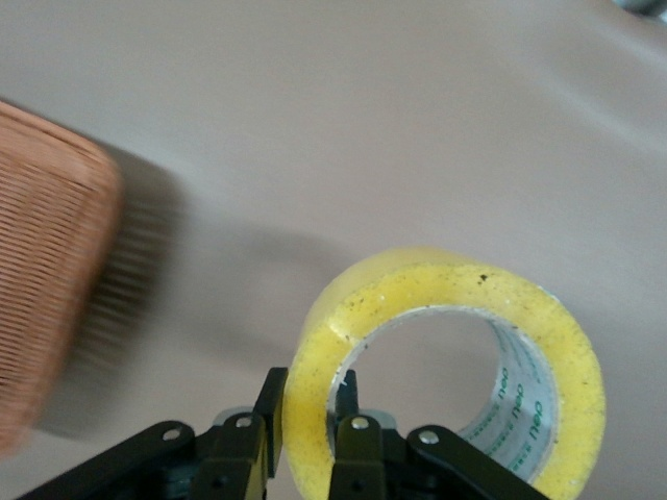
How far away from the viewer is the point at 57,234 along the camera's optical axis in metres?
0.33

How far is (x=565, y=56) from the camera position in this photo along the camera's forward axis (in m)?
0.33

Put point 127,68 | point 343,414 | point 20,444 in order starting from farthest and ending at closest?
point 127,68 > point 20,444 > point 343,414

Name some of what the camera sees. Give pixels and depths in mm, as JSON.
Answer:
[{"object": "tape", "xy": [438, 277], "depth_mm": 131}, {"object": "brown basket", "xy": [42, 293], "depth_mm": 336}]

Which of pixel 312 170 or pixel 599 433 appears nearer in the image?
pixel 599 433

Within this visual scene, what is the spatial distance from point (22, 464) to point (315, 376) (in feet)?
1.17

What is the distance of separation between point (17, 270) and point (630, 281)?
0.51m

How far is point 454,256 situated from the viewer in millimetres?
153

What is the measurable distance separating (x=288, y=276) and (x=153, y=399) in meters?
0.15

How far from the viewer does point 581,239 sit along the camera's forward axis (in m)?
0.33

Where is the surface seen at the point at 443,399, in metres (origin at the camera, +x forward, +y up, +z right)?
(0.339, -0.122, 0.090)

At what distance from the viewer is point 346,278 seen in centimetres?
15.8

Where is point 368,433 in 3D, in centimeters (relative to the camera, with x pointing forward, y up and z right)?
(11.5, -5.1, 0.9)

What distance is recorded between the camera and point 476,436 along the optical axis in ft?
0.57

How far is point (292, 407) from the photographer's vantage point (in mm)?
135

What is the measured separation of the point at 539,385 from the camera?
0.467 ft

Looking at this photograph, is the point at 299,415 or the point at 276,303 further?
the point at 276,303

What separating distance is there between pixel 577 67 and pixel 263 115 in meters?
0.26
